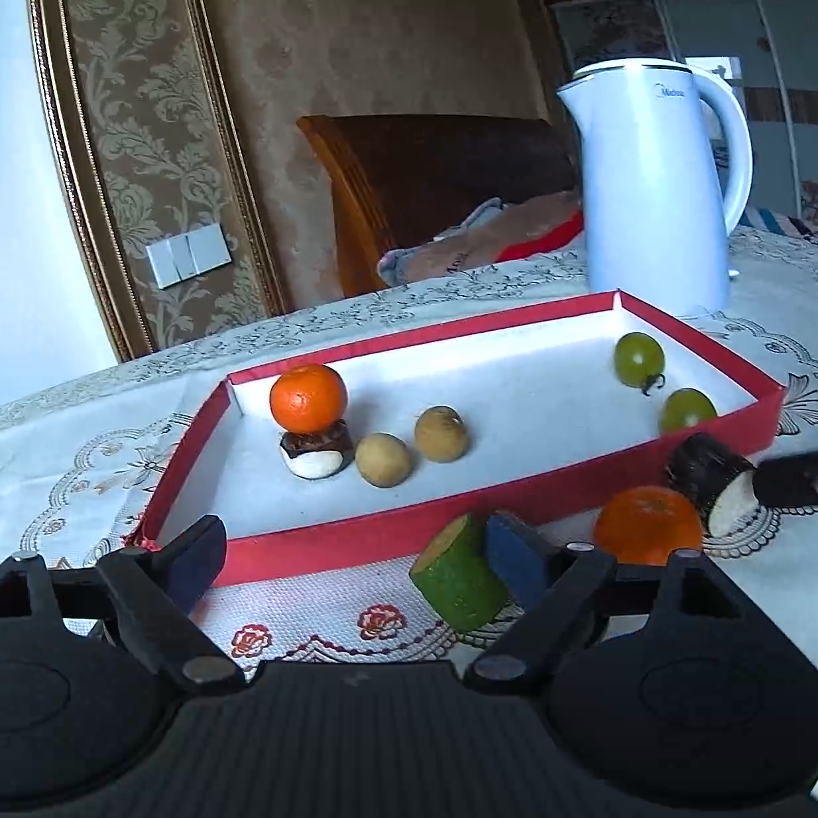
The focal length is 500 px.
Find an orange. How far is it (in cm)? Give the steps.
Pixel: (307, 398)
Opposite edges: (270, 409), (345, 390)
Size in the image = √((345 − 270)² + (409 − 390)²) = 77 px
Real size ≈ 4.2 cm
Distance from the camera = focal length × real size / size in the image = 500 × 4.2 / 77 = 27.3 cm
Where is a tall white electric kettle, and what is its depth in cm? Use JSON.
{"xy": [660, 221], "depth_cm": 34.8}
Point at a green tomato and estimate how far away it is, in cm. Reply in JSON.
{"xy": [686, 407], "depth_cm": 20.1}
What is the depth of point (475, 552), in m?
0.146
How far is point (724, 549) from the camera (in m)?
0.157
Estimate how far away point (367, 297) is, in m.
0.631
